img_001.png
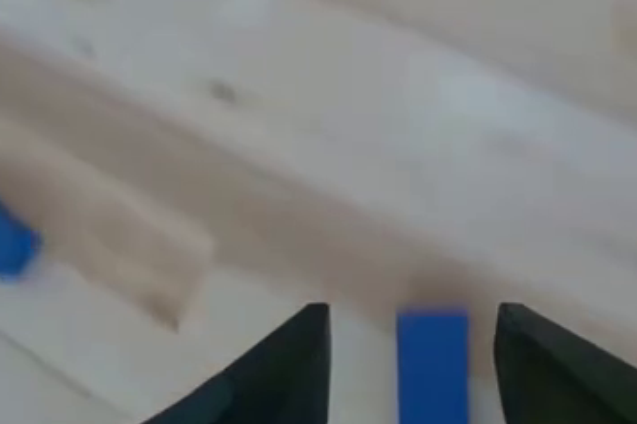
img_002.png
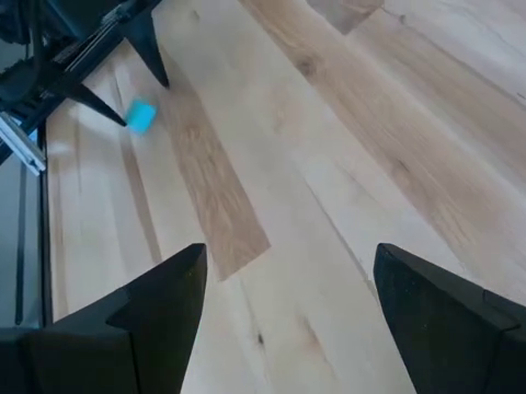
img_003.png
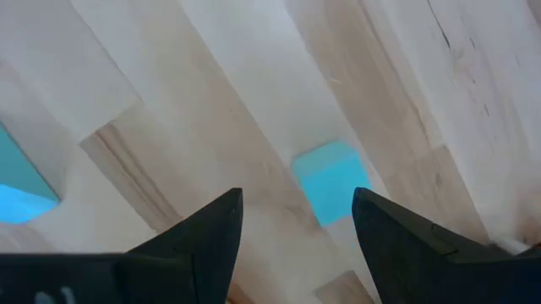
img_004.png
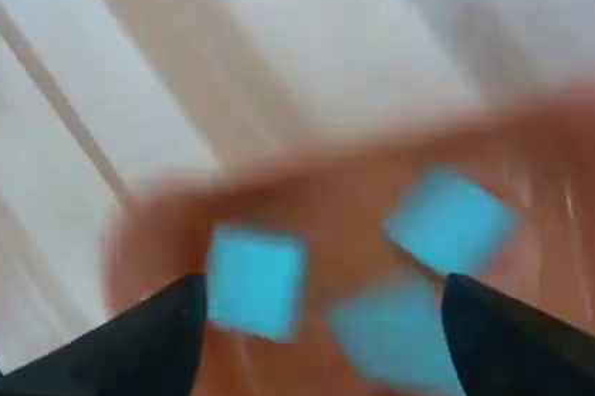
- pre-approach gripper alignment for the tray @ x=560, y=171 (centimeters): right by 8, then up by 2
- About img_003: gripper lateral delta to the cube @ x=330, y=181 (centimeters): right by 2
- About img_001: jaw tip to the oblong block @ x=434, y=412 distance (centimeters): 11
